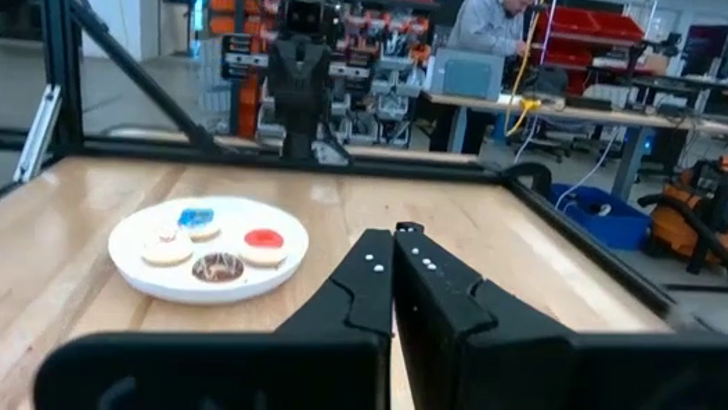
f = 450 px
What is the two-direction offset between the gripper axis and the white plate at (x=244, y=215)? Left 13.1 cm, then down 18.5 cm
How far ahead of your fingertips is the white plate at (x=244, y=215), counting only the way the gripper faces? ~37.1 cm
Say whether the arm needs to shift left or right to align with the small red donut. Left
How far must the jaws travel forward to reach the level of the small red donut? ~30.9 cm
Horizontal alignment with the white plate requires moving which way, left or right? Left
